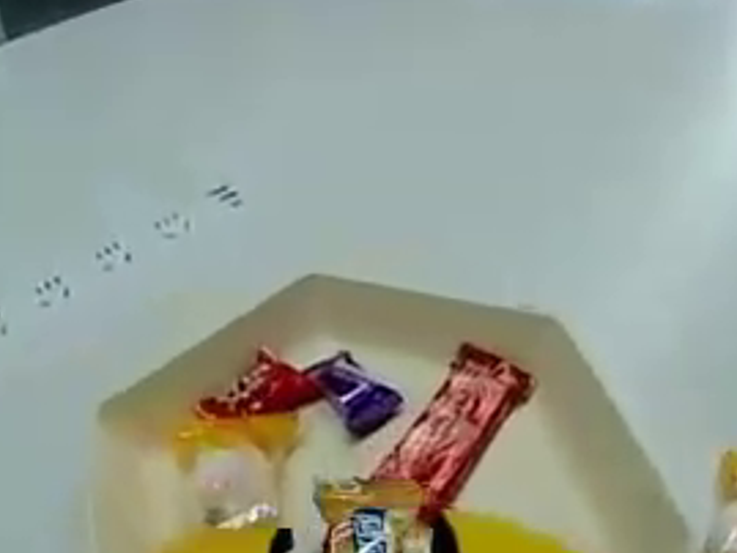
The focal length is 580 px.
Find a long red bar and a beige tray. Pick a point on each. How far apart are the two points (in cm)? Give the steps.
Long red bar: at (453, 425), depth ≈ 21.0 cm
Beige tray: at (598, 403), depth ≈ 20.5 cm
Offset across the image ≈ 5.7 cm
Depth offset = 21.0 − 20.5 = 0.5 cm
Straight-line distance = √(offset across the image² + depth offset²) = √(5.7² + 0.5²) = 5.7 cm
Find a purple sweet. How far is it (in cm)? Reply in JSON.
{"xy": [360, 395], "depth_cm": 22.8}
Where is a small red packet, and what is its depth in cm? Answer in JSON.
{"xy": [258, 390], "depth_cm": 22.4}
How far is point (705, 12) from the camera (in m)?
0.805
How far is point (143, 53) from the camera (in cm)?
57.3
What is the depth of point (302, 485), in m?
0.206
